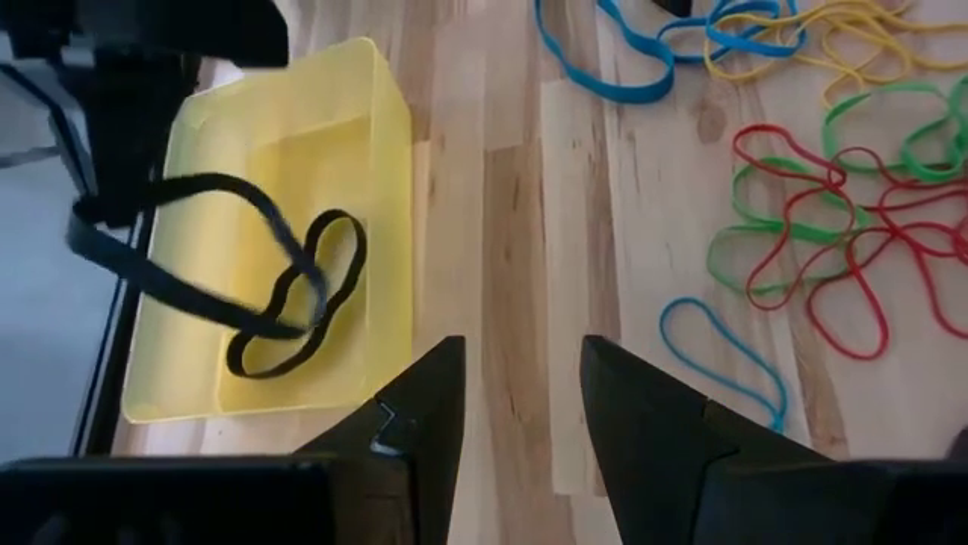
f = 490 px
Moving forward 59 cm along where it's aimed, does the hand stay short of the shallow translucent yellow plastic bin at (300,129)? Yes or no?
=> No
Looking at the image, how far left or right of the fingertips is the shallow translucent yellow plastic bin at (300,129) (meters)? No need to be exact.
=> 0.18 m left
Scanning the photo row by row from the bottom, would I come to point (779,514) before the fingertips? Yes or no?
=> Yes
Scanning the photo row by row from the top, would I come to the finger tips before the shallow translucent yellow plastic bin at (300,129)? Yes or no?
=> No
